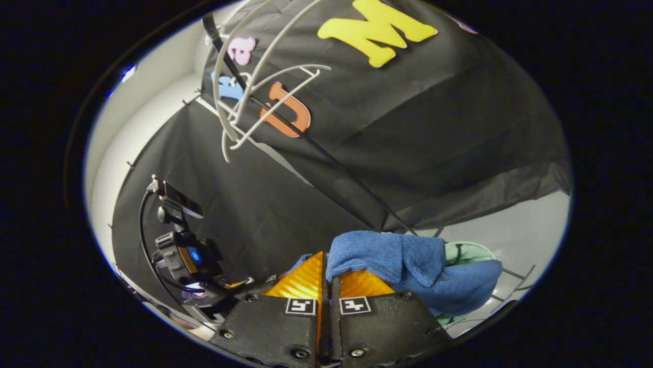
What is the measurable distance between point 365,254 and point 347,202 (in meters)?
0.981

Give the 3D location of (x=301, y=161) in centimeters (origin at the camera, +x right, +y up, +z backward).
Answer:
(-15.9, 18.2, -98.0)

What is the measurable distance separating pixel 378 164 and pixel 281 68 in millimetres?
650

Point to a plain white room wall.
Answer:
[147, 112]

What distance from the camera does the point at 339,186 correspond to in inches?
40.50

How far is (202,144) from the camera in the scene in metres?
0.896

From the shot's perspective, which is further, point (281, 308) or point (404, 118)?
point (404, 118)

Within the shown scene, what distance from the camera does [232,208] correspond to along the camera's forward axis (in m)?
1.038

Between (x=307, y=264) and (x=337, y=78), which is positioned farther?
(x=337, y=78)

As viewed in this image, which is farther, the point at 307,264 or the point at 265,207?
the point at 265,207

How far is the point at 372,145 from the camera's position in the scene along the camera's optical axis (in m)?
0.648

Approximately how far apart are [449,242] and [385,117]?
862mm

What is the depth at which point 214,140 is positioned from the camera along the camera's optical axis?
914 millimetres

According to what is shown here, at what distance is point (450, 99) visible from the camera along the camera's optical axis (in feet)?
1.156

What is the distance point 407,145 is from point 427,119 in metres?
0.156

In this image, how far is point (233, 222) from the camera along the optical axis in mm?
1002

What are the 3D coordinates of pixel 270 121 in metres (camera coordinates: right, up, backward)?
(-0.311, 0.411, -0.786)

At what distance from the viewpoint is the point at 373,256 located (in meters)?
0.115
